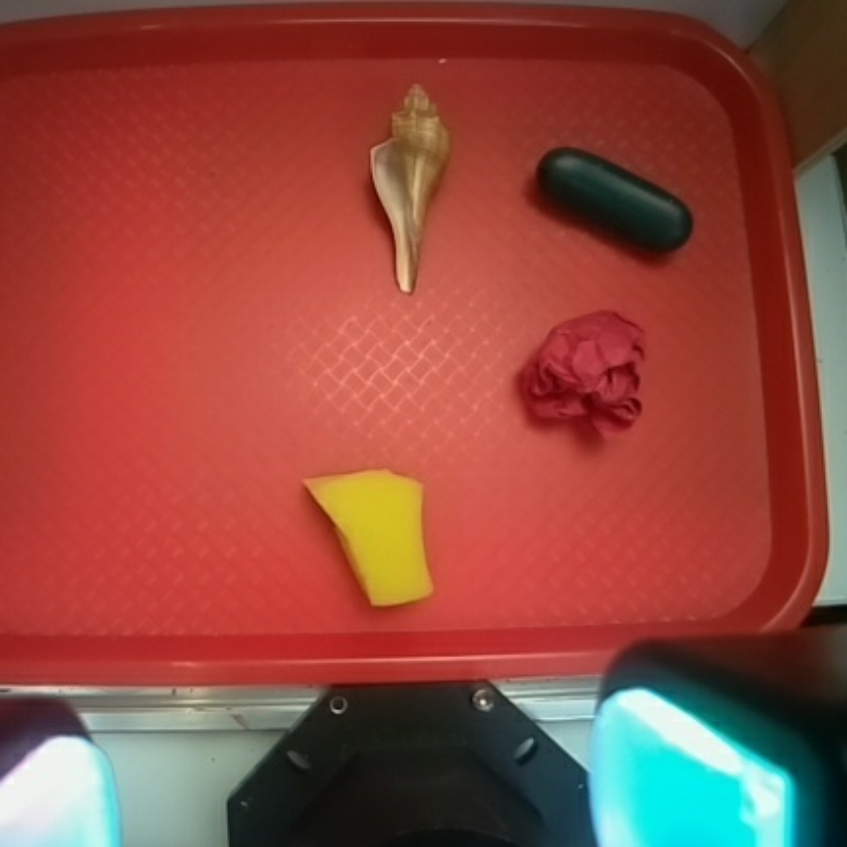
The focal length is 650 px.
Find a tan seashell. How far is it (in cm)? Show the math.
Pixel: (410, 177)
Edge pixels: (372, 179), (431, 194)
Apparent span = √((431 - 372)² + (194 - 179)²) = 61 px
Real span ≈ 2.6 cm
Distance = focal length · real span / apparent span = 650 · 2.6 / 61 = 27.7 cm
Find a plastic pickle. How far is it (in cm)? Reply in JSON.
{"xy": [614, 199], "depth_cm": 27.9}
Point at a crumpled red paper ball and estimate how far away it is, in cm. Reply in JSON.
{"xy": [587, 373], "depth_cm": 24.0}
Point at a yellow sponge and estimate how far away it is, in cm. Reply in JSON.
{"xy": [375, 534], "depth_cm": 25.3}
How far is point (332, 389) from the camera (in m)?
0.294
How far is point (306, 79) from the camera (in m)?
0.307
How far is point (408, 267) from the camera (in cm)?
29.1
